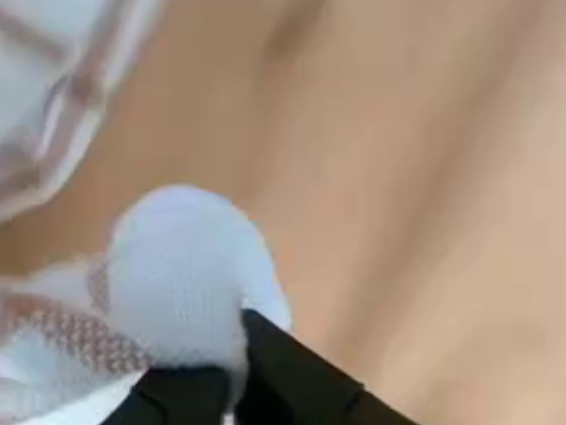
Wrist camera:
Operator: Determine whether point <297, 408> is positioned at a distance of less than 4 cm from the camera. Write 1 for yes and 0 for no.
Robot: 0
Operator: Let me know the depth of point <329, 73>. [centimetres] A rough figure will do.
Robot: Roughly 20 cm.
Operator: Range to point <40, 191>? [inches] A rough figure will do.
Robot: Approximately 7 in.
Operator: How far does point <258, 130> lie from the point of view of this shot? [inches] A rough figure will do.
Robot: Its depth is about 8 in.
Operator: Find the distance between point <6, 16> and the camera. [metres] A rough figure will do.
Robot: It's roughly 0.15 m from the lens.
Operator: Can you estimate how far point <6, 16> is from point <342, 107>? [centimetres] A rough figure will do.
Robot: About 10 cm apart.
